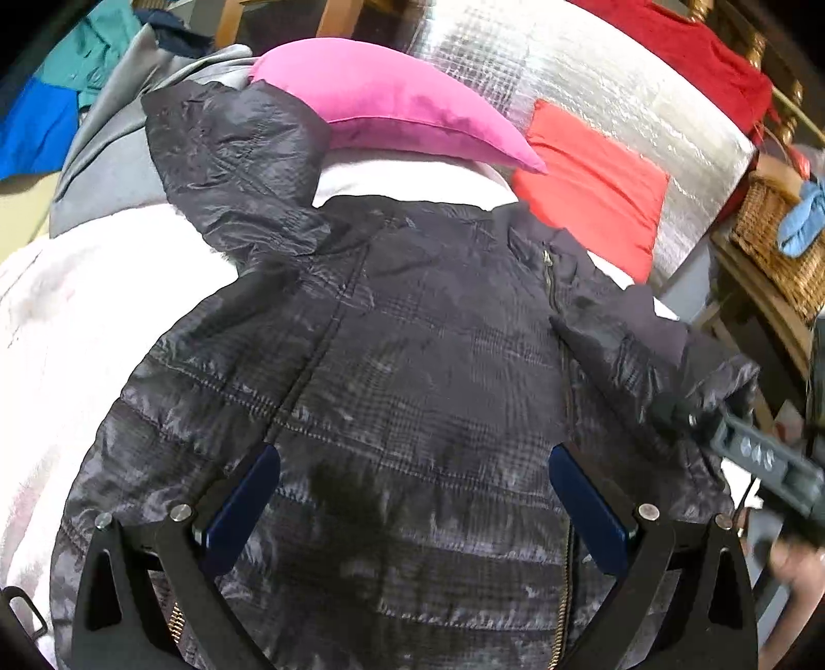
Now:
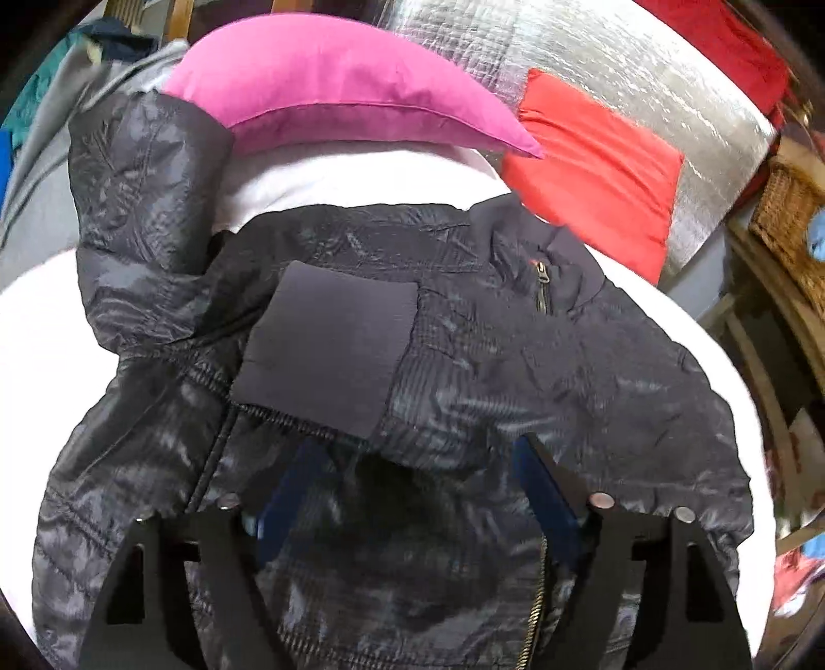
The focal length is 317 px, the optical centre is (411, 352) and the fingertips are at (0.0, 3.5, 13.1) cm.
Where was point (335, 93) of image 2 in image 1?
[403, 111]
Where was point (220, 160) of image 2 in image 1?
[321, 145]
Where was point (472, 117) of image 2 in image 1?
[496, 140]
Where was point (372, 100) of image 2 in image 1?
[428, 121]
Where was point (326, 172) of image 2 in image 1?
[382, 173]
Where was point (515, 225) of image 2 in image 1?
[525, 225]
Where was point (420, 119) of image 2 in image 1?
[458, 139]
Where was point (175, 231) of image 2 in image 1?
[298, 184]
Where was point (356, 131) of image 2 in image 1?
[411, 143]
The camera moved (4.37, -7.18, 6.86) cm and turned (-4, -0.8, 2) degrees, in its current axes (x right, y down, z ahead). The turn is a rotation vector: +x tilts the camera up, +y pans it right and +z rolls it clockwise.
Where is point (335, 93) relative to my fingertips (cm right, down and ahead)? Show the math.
Same point in image 1: (403, 111)
Lens distortion: too large to triangulate
Estimated depth ≈ 16.8 cm
Right of the camera ≈ -5.6 cm
Down from the camera ≈ -19.0 cm
Offset = (right, down, depth) - fingertips = (-5.6, -19.0, 16.8) - (0.0, 3.5, 13.1) = (-5.6, -22.5, 3.7) cm
Would the fingertips close on that exact spot? no
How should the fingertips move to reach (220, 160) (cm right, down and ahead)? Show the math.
Same point in image 1: (321, 145)
Lens distortion: too large to triangulate
Estimated depth ≈ 15.2 cm
Right of the camera ≈ -12.7 cm
Down from the camera ≈ -12.8 cm
Offset = (right, down, depth) - fingertips = (-12.7, -12.8, 15.2) - (0.0, 3.5, 13.1) = (-12.7, -16.3, 2.1) cm
Would the fingertips close on that exact spot? no
